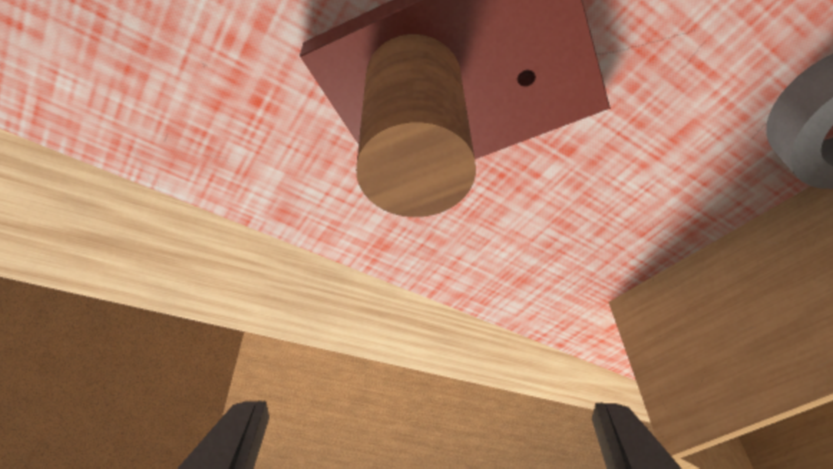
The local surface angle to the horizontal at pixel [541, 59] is 0 deg.
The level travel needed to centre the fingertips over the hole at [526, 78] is 3.9 cm.
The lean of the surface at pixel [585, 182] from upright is 90 deg.
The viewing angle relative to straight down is 45 deg.
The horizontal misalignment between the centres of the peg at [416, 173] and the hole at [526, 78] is 4.0 cm.
